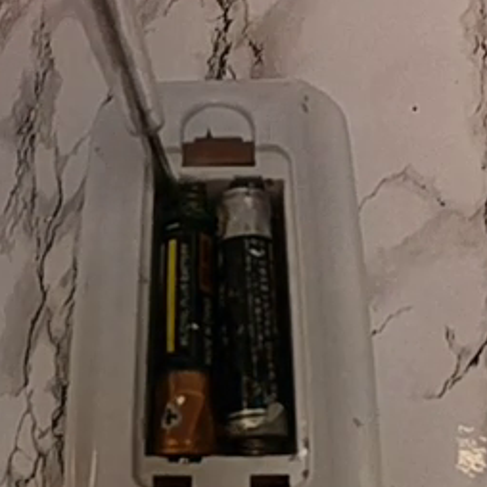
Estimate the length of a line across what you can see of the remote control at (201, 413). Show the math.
Physical size ≈ 4.6 cm
Edge pixels: (69, 413), (376, 413)
Apparent size = 376 - 69 = 307 px
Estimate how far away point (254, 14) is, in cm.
23.6
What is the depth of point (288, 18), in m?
0.228
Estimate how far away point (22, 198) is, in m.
0.264
